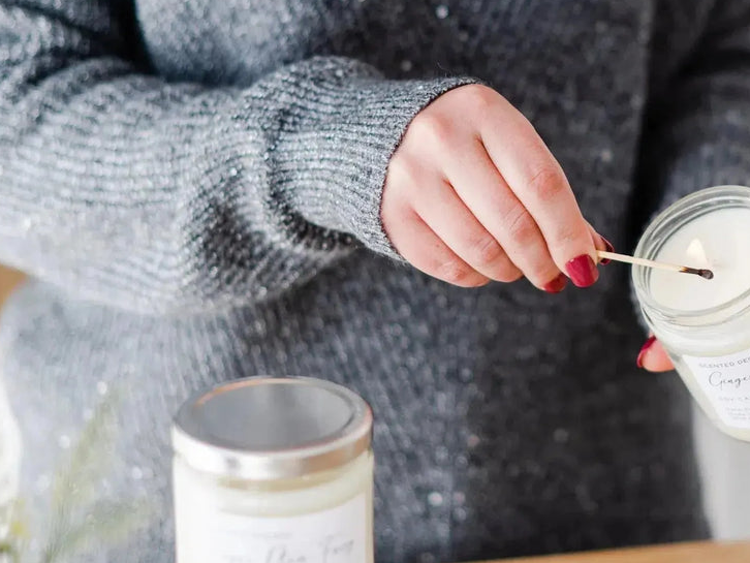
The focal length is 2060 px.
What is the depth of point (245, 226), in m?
0.922
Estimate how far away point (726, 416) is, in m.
0.833
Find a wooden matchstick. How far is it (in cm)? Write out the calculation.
Location: (655, 264)
Endpoints: (598, 254), (712, 275)
Size in pixels = sqrt((712 - 598)^2 + (275 - 254)^2) = 116 px
Physical size: about 4.5 cm
Depth = focal length * physical size / size in pixels = 2060 * 4.5 / 116 = 79.9 cm
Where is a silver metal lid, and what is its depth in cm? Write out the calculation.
Location: (273, 430)
Endpoints: (174, 434), (370, 423)
Size in pixels = sqrt((370 - 174)^2 + (434 - 423)^2) = 196 px
Physical size: about 7.2 cm
Depth = focal length * physical size / size in pixels = 2060 * 7.2 / 196 = 75.7 cm
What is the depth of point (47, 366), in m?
1.081
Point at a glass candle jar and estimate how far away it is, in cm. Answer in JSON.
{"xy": [275, 522], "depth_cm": 72.7}
